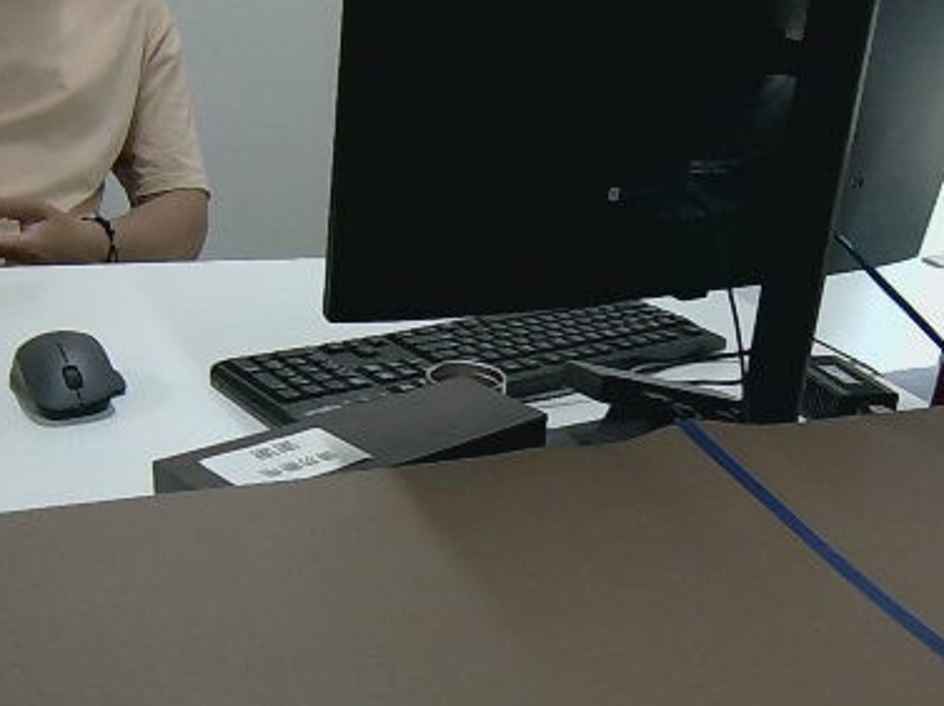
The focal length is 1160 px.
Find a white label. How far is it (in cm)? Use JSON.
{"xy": [299, 456], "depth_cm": 51.3}
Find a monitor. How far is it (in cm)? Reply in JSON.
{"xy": [572, 83], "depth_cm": 66.6}
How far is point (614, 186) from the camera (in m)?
0.704
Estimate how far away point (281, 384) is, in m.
0.777
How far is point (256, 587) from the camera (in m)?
0.403
